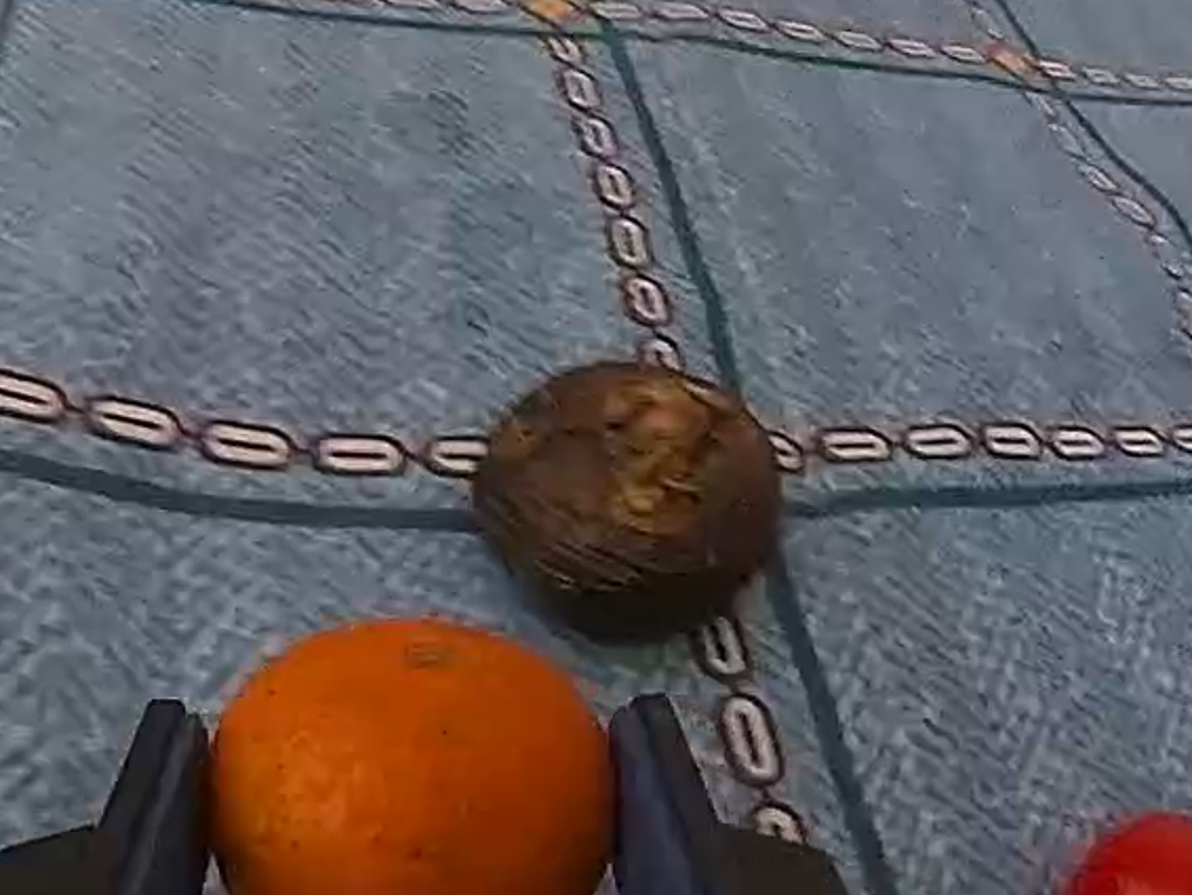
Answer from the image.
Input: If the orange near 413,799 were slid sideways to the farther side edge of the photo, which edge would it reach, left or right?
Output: right
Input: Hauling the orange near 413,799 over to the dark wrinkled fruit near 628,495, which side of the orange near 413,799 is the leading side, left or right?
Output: right
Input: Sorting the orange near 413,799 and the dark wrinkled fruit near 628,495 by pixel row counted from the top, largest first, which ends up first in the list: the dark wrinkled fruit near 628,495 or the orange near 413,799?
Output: the orange
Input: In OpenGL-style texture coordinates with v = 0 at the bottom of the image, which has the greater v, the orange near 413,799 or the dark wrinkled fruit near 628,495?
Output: the dark wrinkled fruit
